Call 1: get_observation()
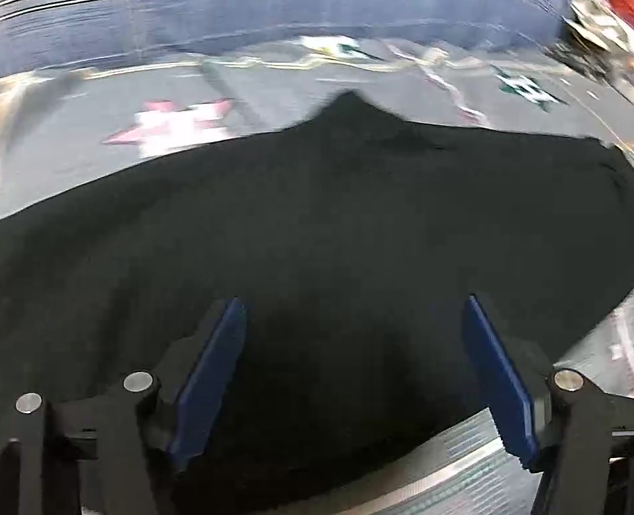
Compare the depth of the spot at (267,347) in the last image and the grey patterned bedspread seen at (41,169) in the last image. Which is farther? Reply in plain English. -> The grey patterned bedspread seen at (41,169) in the last image, it's more distant.
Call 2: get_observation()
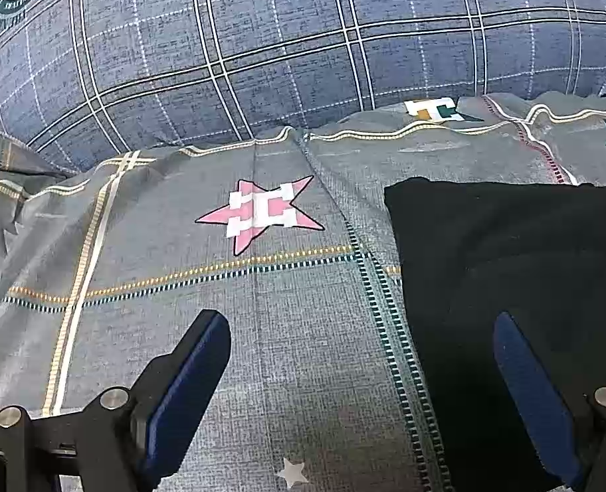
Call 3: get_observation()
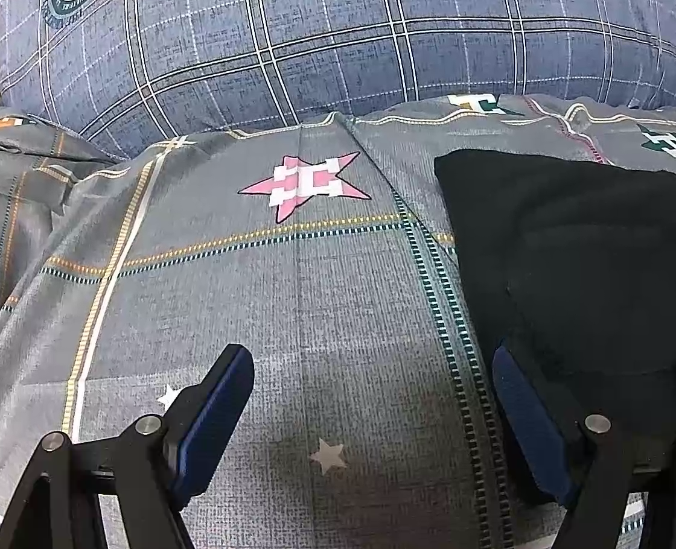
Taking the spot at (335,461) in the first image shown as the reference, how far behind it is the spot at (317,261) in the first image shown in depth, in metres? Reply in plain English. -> The spot at (317,261) in the first image shown sits 0.051 m further back.
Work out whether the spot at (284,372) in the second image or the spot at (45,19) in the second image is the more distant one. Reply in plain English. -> My answer is the spot at (45,19) in the second image.
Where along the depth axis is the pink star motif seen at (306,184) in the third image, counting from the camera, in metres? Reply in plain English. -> I'd say 0.287 m.
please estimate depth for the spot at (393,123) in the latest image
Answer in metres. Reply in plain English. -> The depth is 0.355 m.
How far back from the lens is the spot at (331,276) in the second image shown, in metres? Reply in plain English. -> Roughly 0.270 m.
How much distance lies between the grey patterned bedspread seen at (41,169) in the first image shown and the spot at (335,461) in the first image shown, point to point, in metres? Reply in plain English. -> Looks like 0.259 m.
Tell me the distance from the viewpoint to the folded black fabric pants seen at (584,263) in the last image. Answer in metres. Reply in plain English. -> It's roughly 0.151 m from the lens.
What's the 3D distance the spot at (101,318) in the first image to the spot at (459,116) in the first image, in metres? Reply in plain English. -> 0.331 m
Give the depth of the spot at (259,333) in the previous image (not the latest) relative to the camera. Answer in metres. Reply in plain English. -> About 0.249 m.
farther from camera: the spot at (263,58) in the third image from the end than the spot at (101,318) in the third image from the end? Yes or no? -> Yes
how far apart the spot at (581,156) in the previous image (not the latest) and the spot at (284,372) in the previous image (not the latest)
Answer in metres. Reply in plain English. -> I'd say 0.328 m.
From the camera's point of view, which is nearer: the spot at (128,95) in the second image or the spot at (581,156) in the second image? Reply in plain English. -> The spot at (581,156) in the second image, I think.
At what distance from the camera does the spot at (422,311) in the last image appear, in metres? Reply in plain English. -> I'd estimate 0.192 m.
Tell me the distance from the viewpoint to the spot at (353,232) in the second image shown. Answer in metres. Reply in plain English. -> Estimated at 0.296 m.
